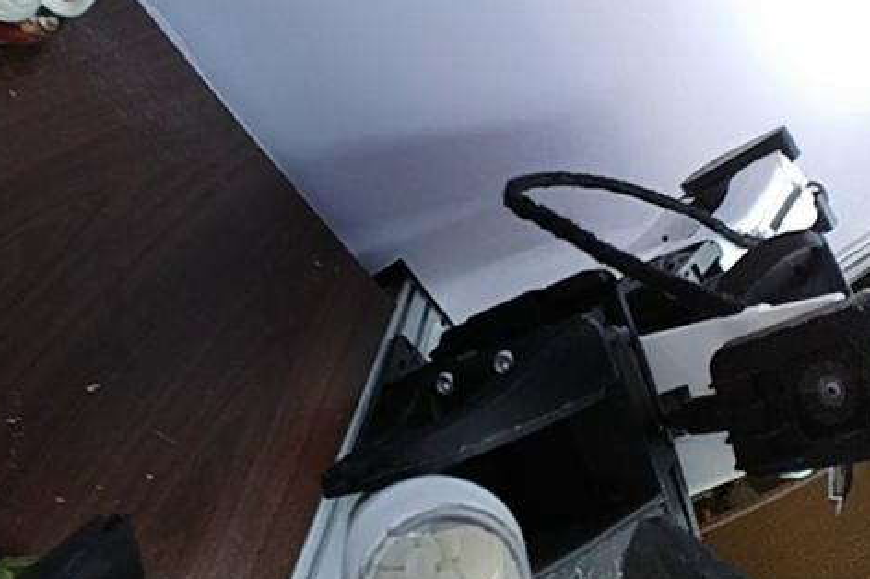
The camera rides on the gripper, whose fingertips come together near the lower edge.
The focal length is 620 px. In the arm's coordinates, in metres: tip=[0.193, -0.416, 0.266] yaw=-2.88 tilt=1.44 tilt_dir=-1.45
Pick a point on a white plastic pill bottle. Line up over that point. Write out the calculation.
White plastic pill bottle: pixel (434, 559)
Going straight down, the gripper lands at: (386, 560)
Error right in the picture ≈ -0.003 m
Error up in the picture ≈ -0.004 m
Picture right, in the arm's axes = (cos(yaw), sin(yaw)) = (cos(-2.88), sin(-2.88)) = (-0.966, -0.259)
Picture up, in the arm's axes = (-sin(yaw), cos(yaw)) = (0.259, -0.966)
Move = error right * picture right + error up * picture up = -0.003 * (-0.966, -0.259) + (-0.004) * (0.259, -0.966) = (0.002, 0.005) m
Goal = tip + move = (0.193, -0.416) + (0.002, 0.005) = (0.195, -0.411) m
Length of the move = sqrt(0.002^2 + 0.005^2) = 0.005 m
Already lined up (within 0.02 m)? 0.005 < 0.02, so yes
